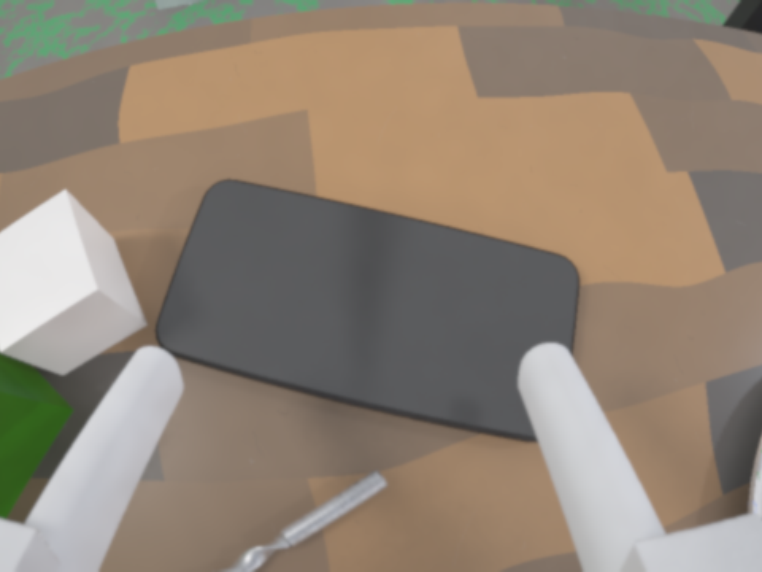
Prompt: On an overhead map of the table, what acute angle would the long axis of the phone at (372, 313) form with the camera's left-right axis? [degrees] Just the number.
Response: 13

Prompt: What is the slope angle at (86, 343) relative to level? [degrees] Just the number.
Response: 90

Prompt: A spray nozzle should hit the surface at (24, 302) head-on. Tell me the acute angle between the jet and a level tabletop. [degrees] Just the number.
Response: 90

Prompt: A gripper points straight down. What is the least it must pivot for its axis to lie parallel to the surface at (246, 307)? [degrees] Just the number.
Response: 90

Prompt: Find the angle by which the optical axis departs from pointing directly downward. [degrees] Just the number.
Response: 19

